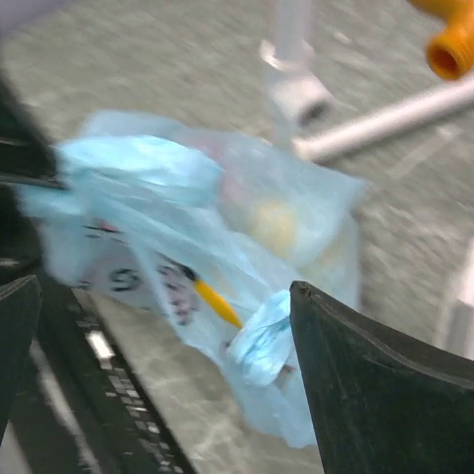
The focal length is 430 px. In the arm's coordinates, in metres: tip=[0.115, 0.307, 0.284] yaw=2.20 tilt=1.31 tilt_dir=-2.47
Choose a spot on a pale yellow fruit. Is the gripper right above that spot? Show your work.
Pale yellow fruit: pixel (274, 226)
Where the gripper would land: (225, 380)
Gap right in the picture ≈ 0.053 m
Gap up in the picture ≈ 0.115 m
Picture right, in the arm's axes = (cos(yaw), sin(yaw)) = (cos(2.20), sin(2.20)) = (-0.589, 0.808)
Picture up, in the arm's axes = (-sin(yaw), cos(yaw)) = (-0.808, -0.589)
Move = gap right × picture right + gap up × picture up = 0.053 × (-0.589, 0.808) + 0.115 × (-0.808, -0.589) = (-0.124, -0.025) m
Target = tip + move = (0.115, 0.307) + (-0.124, -0.025) = (-0.009, 0.282) m
Distance to move = √((-0.124)² + (-0.025)²) = 0.126 m
Lined up (within 0.02 m)? 0.126 ≥ 0.02, so no
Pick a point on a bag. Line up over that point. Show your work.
Bag: pixel (196, 197)
Where the gripper would land: (225, 380)
Gap right in the picture ≈ 0.006 m (measured parallel to the ground, though from here the point appears left of the landing spot)
Gap up in the picture ≈ 0.067 m
Picture right, in the arm's axes = (cos(yaw), sin(yaw)) = (cos(2.20), sin(2.20)) = (-0.589, 0.808)
Picture up, in the arm's axes = (-sin(yaw), cos(yaw)) = (-0.808, -0.589)
Move = gap right × picture right + gap up × picture up = 0.006 × (-0.589, 0.808) + 0.067 × (-0.808, -0.589) = (-0.058, -0.035) m
Target = tip + move = (0.115, 0.307) + (-0.058, -0.035) = (0.057, 0.272) m
Distance to move = √((-0.058)² + (-0.035)²) = 0.068 m
Already lined up (within 0.02 m)? 0.068 ≥ 0.02, so no
